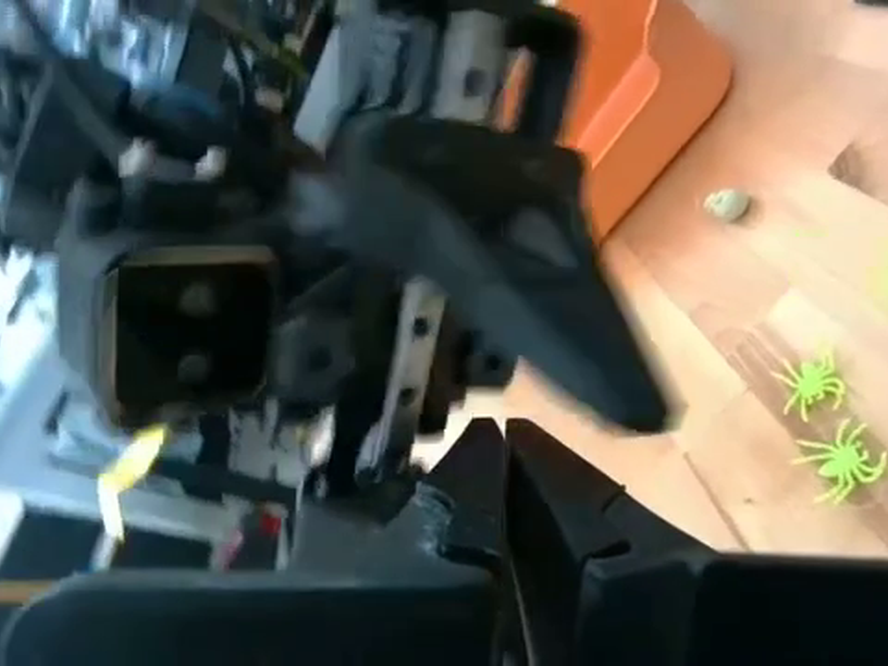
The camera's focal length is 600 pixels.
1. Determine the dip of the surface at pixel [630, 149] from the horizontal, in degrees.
90 degrees
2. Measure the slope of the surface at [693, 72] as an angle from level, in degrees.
90 degrees
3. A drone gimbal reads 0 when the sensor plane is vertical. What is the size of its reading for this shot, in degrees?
22 degrees
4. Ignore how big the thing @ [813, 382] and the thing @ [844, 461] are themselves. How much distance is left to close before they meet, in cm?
0.9 cm
